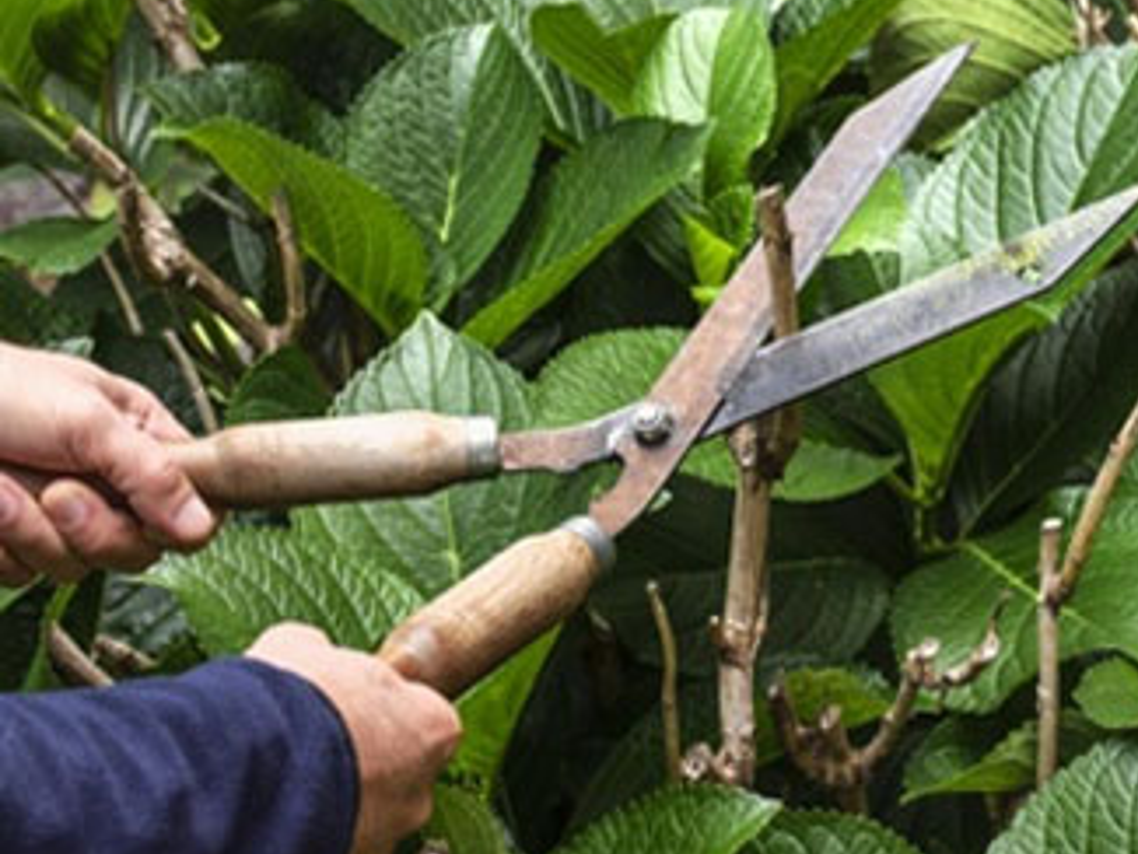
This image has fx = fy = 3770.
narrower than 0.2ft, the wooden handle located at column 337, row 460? yes
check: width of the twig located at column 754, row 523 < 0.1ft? yes
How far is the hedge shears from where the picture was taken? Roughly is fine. The hedge shears sits about 5ft away.
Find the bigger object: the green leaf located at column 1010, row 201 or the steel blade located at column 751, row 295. The steel blade.
